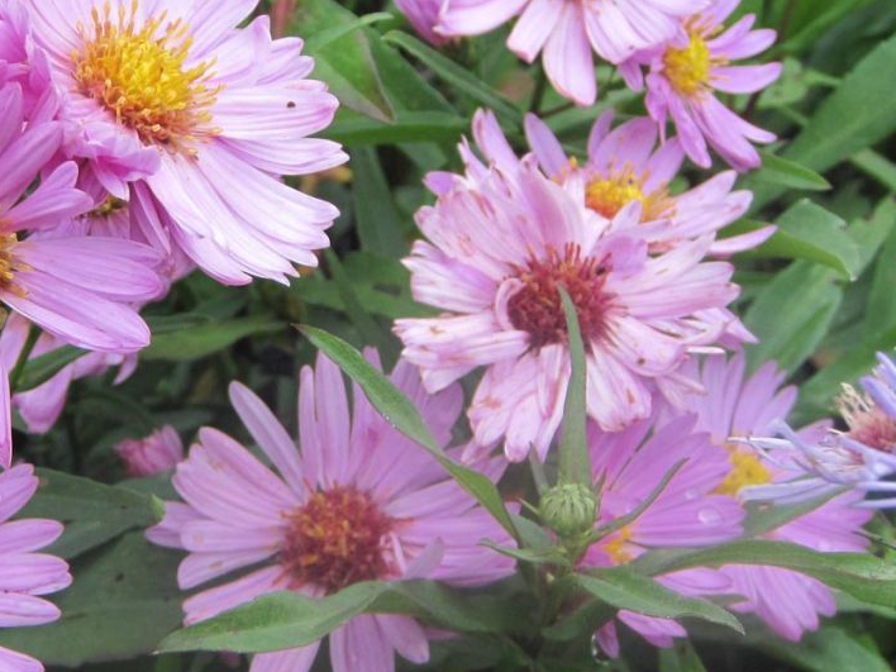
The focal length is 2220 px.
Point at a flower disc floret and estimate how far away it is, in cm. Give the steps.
Location: (146, 74)
Edge pixels: (90, 14), (203, 132)
Size in pixels = sqrt((203 - 90)**2 + (132 - 14)**2) = 163 px
Physical size ~ 1.4 cm
Depth = focal length * physical size / size in pixels = 2220 * 1.4 / 163 = 19.1 cm
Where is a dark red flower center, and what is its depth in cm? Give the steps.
Location: (337, 539)
Edge pixels: (280, 561), (391, 519)
Size in pixels = sqrt((391 - 280)**2 + (561 - 519)**2) = 119 px
Physical size ~ 1.2 cm
Depth = focal length * physical size / size in pixels = 2220 * 1.2 / 119 = 22.4 cm
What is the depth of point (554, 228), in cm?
20.8
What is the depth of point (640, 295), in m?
0.207
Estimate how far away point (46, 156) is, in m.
0.174
